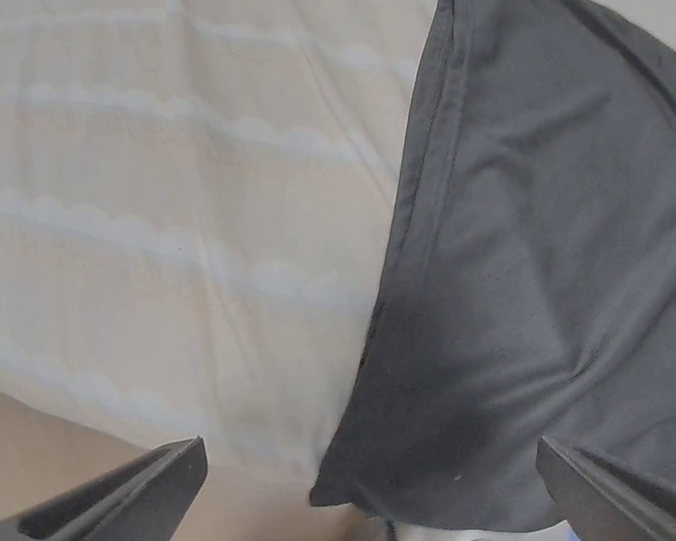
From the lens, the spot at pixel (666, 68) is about 226 millimeters away.
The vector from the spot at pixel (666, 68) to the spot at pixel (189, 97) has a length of 387 millimeters.
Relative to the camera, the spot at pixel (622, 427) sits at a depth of 142 millimeters.
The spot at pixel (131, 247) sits 163 millimeters from the camera.
